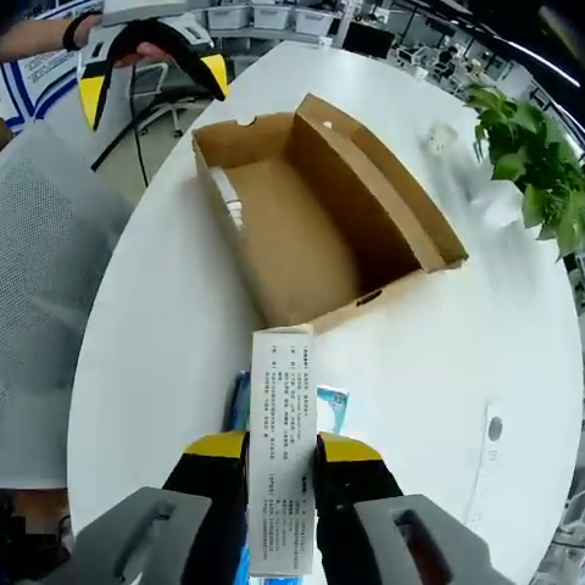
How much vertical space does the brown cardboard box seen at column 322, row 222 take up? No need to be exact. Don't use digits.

eighty-nine millimetres

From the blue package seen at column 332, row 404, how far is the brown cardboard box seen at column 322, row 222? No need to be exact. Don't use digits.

two hundred thirty-four millimetres

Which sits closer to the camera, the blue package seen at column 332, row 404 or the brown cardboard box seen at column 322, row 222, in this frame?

the blue package

